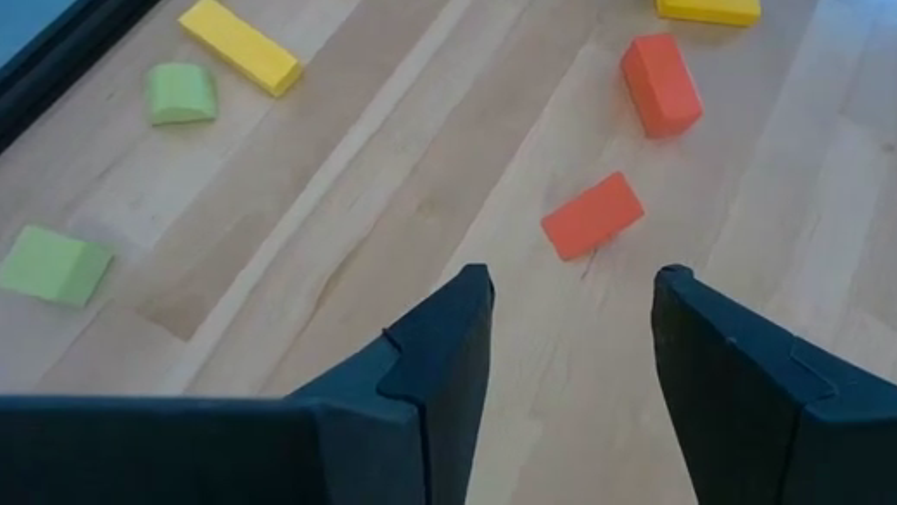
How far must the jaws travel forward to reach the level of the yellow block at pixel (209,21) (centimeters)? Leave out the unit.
25.4
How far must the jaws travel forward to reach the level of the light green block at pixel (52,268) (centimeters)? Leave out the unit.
14.0
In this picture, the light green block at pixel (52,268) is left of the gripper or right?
left
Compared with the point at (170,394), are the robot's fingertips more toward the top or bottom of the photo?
top
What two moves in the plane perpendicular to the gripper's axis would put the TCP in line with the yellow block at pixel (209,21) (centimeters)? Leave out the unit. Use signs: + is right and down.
[-19.6, -4.2]
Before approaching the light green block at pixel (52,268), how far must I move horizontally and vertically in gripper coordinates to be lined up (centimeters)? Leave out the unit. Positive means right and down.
[-23.2, 6.6]
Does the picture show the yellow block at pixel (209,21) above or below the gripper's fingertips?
above
